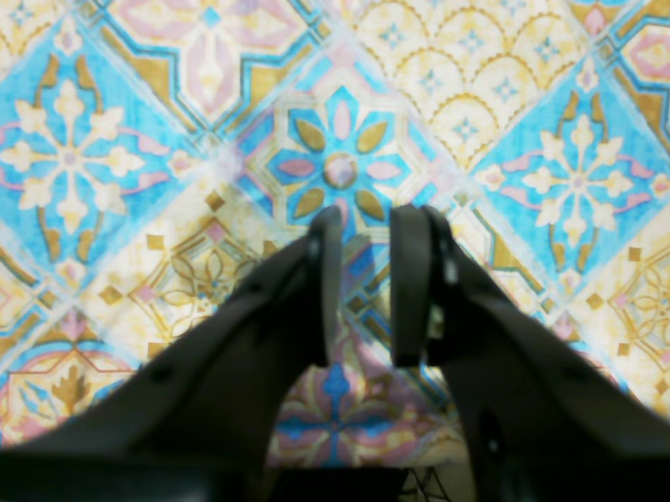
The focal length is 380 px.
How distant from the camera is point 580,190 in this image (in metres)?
0.184

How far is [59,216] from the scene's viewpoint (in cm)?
19.0

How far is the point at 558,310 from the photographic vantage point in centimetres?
19.0

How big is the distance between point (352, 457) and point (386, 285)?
92 mm

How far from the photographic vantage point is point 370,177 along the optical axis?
18.6 centimetres

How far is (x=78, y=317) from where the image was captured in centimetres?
19.4

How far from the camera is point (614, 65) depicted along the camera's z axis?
0.178 meters

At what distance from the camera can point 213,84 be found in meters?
0.183

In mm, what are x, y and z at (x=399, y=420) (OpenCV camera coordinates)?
(34, 89, 195)

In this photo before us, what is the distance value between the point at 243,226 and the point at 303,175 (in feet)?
0.124

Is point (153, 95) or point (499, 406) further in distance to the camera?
point (153, 95)

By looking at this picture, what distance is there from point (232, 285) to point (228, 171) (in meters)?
0.054

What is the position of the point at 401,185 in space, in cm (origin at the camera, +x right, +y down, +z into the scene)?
(3.4, -3.3, 18.6)

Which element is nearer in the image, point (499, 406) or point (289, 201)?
point (499, 406)

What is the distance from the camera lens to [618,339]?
0.190 metres

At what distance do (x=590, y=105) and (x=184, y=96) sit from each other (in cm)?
19.9

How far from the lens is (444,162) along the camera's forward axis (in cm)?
18.4

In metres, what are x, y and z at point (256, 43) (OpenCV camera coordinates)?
(-0.035, -0.096, 0.181)

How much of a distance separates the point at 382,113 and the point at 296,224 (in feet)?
0.222

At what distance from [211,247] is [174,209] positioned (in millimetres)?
24
